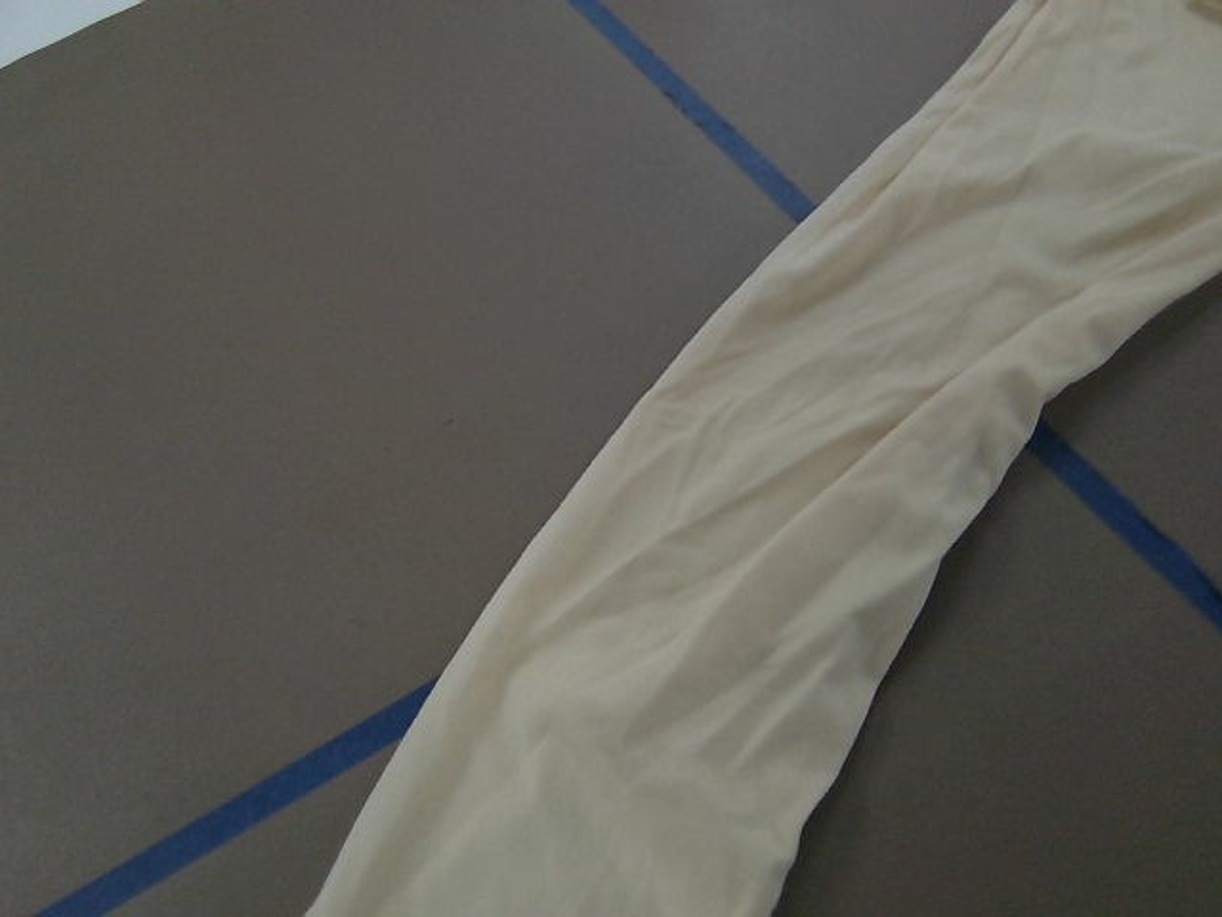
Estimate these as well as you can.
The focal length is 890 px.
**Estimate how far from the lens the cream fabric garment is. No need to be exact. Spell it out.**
Twenty-three centimetres

